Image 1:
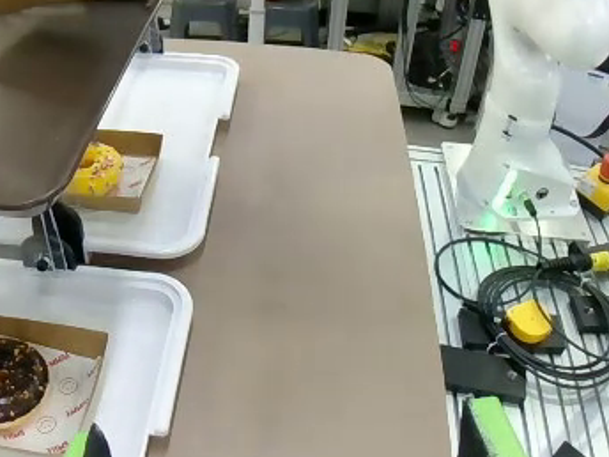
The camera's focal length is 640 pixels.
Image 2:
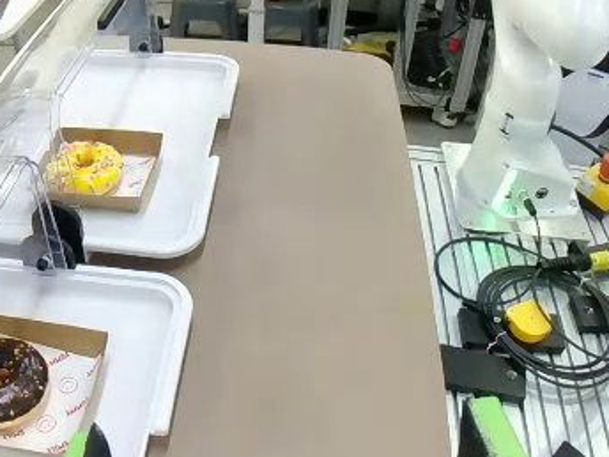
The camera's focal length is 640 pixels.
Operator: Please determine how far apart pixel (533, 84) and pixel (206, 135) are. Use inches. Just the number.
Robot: 18.9
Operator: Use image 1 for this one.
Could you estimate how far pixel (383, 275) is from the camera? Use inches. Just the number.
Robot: 27.6
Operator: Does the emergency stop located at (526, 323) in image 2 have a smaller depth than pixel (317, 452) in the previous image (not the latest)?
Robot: no
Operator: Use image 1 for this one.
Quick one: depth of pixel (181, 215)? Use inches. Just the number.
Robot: 28.5
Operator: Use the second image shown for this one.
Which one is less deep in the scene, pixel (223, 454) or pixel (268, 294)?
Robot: pixel (223, 454)
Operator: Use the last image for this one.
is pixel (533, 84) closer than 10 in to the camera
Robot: no
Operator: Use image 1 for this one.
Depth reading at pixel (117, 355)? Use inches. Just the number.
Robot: 22.6
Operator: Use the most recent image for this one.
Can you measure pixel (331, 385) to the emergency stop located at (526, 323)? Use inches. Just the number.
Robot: 14.2
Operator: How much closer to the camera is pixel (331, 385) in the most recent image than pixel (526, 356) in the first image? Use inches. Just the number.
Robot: 7.9
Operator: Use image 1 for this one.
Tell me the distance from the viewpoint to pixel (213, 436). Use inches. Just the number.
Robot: 20.9
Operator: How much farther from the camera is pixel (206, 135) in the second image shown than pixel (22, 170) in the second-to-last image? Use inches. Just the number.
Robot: 17.1
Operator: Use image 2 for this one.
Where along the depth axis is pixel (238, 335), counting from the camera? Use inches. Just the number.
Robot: 24.3
